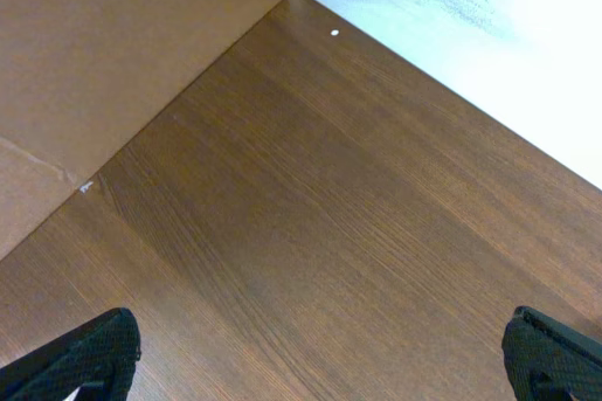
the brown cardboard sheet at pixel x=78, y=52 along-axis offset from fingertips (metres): 0.344
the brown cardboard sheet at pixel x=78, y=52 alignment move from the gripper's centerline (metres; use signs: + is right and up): -0.261, +0.031
